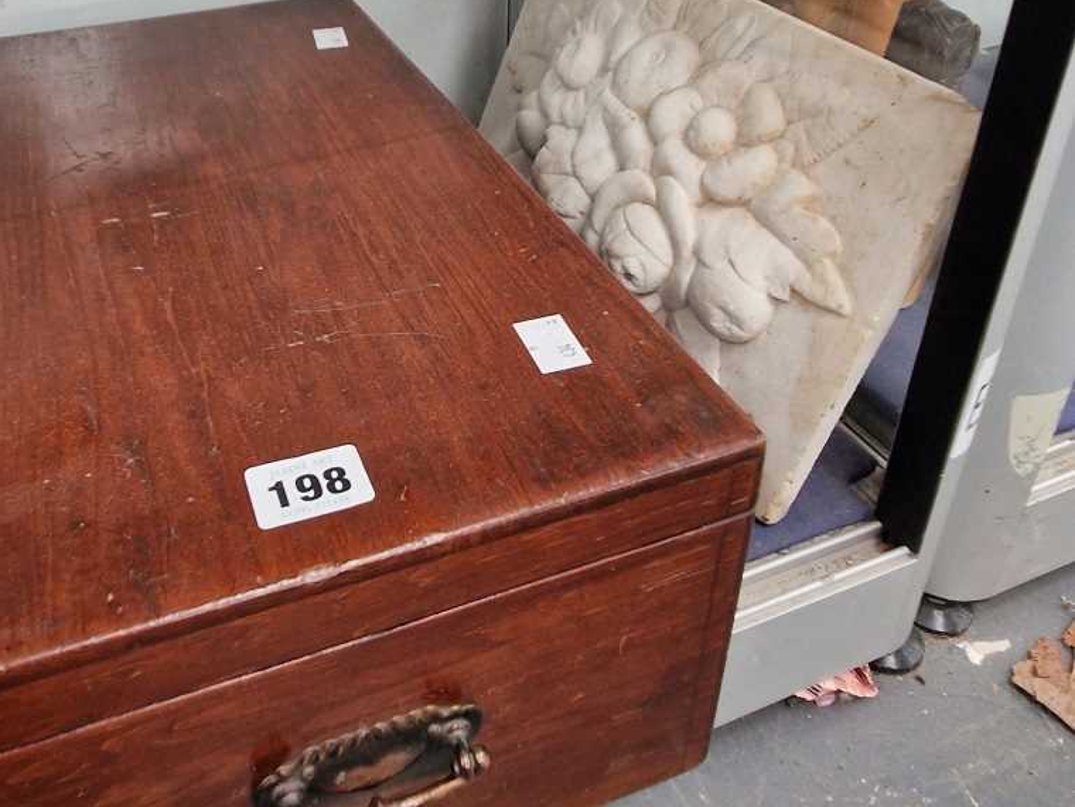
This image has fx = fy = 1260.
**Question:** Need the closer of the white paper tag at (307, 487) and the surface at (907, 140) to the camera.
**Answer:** The white paper tag at (307, 487)

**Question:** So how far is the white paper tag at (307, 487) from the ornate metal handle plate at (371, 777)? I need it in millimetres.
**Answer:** 127 mm

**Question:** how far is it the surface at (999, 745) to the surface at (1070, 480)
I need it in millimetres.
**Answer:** 179 mm

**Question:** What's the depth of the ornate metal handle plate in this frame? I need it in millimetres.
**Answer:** 510 mm

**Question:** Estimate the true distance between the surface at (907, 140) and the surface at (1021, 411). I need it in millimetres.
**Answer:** 210 mm

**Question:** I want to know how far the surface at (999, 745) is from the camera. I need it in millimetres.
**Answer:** 810 mm

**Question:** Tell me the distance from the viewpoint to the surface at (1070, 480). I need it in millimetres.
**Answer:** 847 mm

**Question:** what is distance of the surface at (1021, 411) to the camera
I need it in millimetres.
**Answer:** 772 mm

